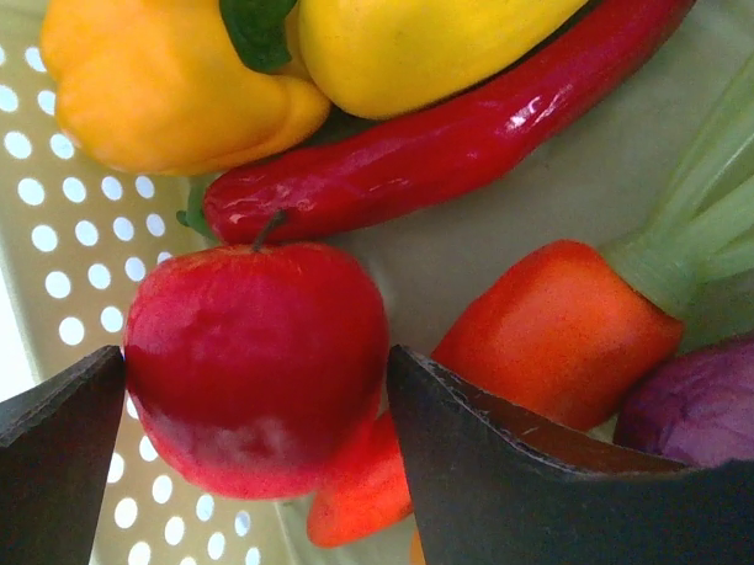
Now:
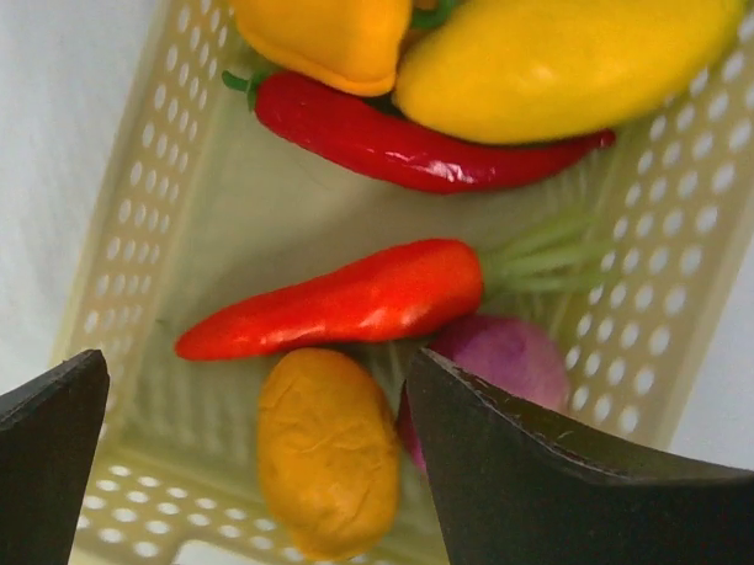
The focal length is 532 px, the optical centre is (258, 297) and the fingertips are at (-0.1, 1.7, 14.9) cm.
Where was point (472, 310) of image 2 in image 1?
[665, 349]
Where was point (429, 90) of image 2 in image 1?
[349, 77]
